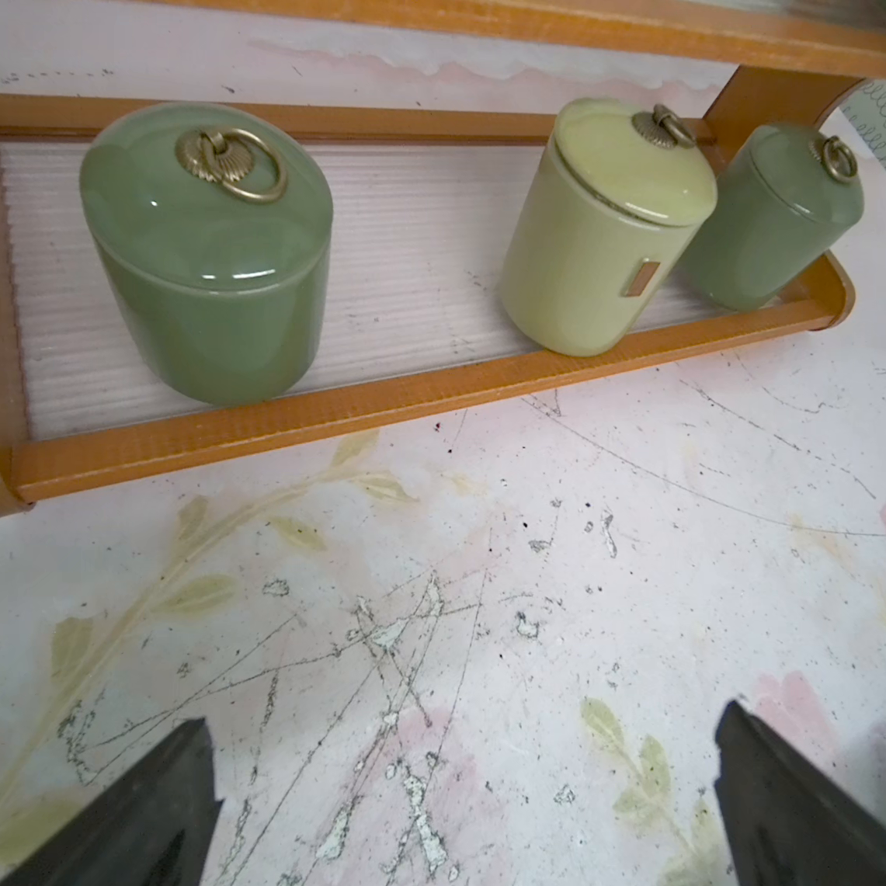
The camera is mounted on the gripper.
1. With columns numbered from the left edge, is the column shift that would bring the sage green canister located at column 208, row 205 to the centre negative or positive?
positive
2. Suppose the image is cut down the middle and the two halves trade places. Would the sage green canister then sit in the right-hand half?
yes
